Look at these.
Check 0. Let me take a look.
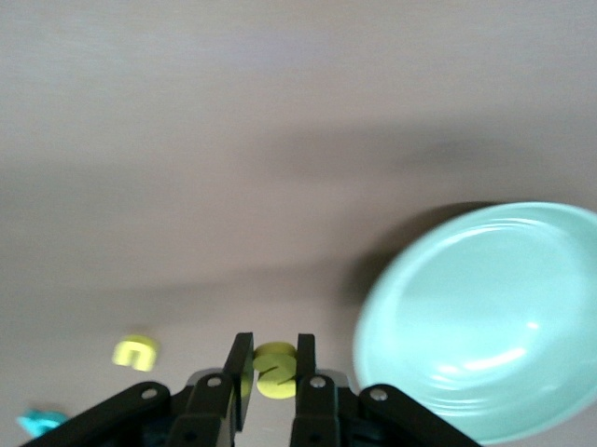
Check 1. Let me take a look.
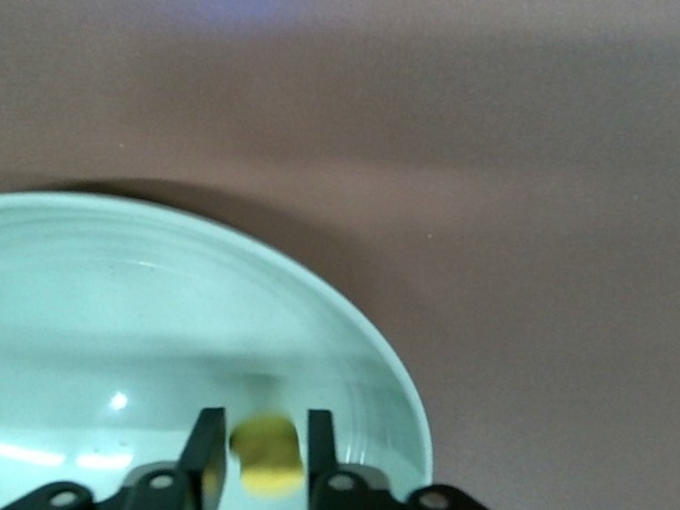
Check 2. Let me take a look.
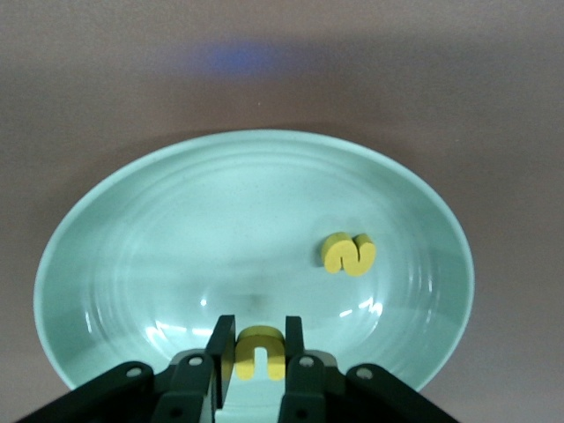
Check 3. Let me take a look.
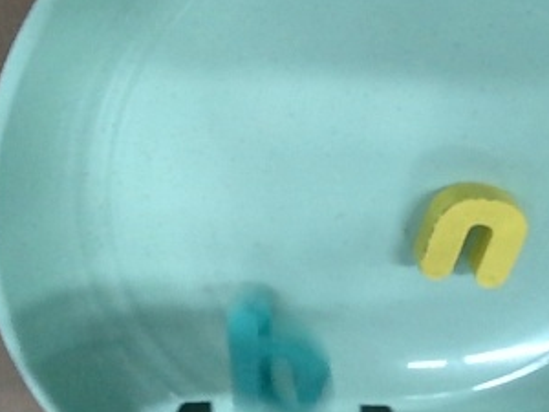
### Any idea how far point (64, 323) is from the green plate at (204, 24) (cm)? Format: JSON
{"value_cm": 7.5}

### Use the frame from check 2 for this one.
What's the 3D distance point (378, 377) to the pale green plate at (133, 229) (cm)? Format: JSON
{"value_cm": 11.3}

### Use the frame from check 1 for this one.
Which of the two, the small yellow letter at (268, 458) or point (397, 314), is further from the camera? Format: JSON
{"value": "point (397, 314)"}

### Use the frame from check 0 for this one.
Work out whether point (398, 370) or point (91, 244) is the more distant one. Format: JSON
{"value": "point (398, 370)"}

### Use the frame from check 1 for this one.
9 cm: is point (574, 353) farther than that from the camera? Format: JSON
{"value": true}

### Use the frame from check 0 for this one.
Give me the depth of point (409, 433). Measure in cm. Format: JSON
{"value_cm": 9.3}

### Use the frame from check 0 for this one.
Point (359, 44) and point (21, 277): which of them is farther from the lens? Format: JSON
{"value": "point (21, 277)"}

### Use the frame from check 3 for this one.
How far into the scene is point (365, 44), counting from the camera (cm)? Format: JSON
{"value_cm": 14.6}

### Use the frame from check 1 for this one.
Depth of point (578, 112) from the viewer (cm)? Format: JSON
{"value_cm": 14.5}

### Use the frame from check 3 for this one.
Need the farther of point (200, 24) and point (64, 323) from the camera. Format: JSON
{"value": "point (64, 323)"}

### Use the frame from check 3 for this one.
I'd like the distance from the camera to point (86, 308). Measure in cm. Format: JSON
{"value_cm": 16.8}

